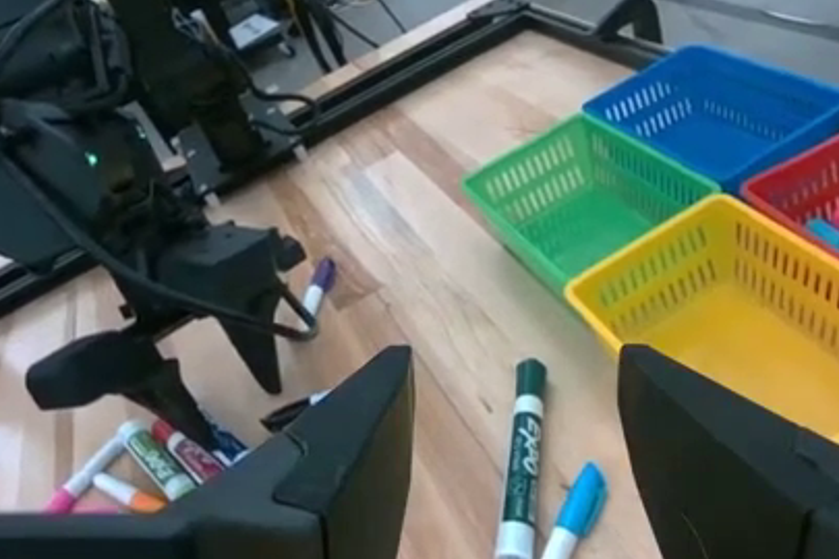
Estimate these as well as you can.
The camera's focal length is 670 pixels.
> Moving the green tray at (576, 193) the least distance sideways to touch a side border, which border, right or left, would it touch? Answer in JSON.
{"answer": "right"}
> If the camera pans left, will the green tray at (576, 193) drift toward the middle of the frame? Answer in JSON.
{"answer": "no"}
